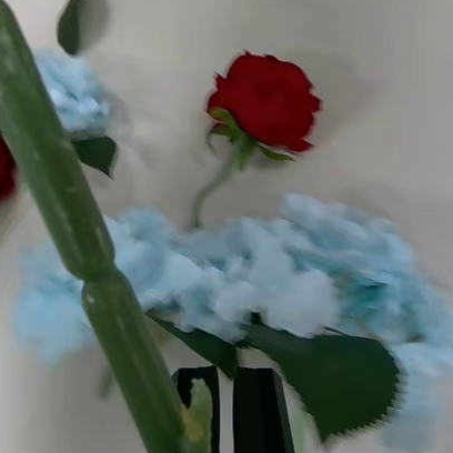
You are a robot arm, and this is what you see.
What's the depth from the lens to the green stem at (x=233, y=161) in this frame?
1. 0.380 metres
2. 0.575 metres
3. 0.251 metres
1

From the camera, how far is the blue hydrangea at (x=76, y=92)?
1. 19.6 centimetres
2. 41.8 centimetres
2

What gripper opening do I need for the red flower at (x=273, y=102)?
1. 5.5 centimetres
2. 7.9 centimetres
2

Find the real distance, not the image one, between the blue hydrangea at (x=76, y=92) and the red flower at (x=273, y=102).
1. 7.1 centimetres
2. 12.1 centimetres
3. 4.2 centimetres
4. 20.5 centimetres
4

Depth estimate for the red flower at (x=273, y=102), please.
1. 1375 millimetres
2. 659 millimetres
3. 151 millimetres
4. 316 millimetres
4

